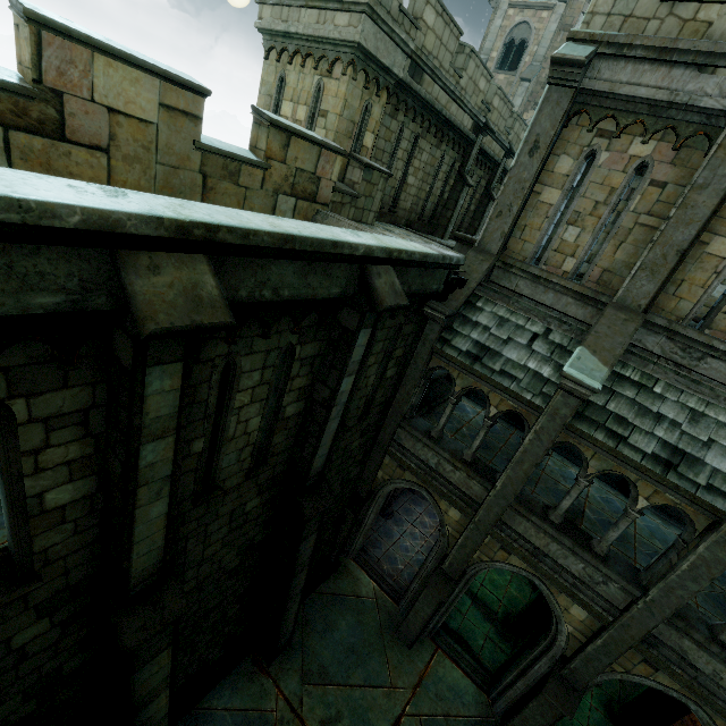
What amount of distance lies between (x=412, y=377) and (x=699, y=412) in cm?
561

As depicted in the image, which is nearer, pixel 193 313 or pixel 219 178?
pixel 193 313

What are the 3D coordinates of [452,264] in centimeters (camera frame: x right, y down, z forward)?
(186, -205, 758)

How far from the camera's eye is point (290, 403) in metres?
6.18

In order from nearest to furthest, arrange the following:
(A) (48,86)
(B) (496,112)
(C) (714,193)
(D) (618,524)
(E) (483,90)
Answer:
(A) (48,86) → (C) (714,193) → (D) (618,524) → (E) (483,90) → (B) (496,112)

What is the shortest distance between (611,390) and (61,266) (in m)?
8.68

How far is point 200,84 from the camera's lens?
590cm

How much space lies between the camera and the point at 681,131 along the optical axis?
658cm

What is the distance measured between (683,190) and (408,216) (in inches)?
360

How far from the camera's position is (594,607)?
760cm

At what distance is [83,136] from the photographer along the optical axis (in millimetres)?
5148

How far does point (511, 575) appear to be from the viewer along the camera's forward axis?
558 inches

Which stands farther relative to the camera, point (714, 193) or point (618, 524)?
point (618, 524)

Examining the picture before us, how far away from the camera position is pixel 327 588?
37.1ft

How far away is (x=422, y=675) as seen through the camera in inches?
396

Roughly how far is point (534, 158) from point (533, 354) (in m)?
4.23

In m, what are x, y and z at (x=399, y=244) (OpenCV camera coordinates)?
(0.62, -2.00, 6.11)

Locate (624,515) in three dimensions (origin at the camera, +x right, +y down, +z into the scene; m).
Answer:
(5.30, 3.09, 7.35)

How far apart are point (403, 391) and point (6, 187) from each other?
26.5ft

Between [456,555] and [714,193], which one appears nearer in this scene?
[714,193]

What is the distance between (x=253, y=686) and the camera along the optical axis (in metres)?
8.70

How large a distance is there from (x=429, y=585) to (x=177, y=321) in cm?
961

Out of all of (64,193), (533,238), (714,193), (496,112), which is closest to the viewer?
(64,193)
